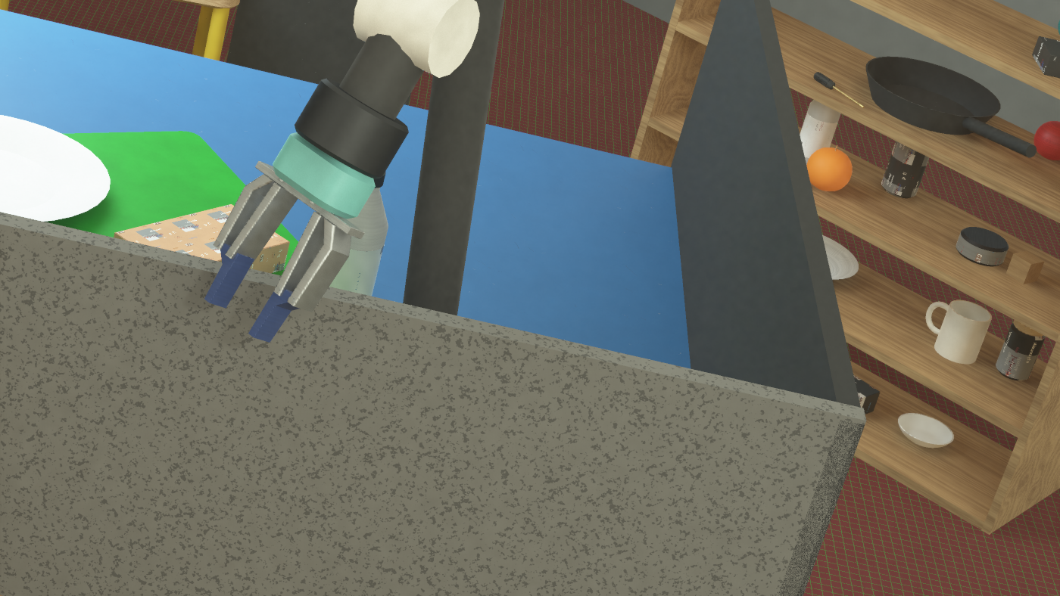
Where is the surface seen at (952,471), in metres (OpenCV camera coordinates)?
(0.738, 0.304, 4.067)

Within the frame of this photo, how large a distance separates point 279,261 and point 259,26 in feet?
6.016

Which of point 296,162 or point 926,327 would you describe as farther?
point 926,327

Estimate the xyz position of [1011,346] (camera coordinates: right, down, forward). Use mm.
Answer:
(827, 83, 3991)

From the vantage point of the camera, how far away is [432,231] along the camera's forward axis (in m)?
1.900

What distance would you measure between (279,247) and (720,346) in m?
0.486

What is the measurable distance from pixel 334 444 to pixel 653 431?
0.252m

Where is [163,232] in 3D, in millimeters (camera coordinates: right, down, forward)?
(-386, -69, 2455)

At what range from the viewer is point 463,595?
190.3cm

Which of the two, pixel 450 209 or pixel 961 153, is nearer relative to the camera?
pixel 450 209

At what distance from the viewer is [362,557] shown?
1.888 meters

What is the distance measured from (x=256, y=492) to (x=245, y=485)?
1.0 centimetres

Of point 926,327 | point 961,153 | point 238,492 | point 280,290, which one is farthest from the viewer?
point 926,327

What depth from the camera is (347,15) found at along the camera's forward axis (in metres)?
4.259

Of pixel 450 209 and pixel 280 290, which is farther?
pixel 450 209

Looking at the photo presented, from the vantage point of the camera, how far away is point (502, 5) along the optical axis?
179.2cm

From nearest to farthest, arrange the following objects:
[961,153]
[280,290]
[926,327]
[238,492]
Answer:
[280,290] < [238,492] < [961,153] < [926,327]

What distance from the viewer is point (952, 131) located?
154.14 inches

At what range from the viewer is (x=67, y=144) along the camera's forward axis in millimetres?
2627

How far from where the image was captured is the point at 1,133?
262.4 cm

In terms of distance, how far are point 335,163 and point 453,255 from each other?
270 millimetres

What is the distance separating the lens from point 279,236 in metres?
2.513

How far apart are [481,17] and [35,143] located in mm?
990
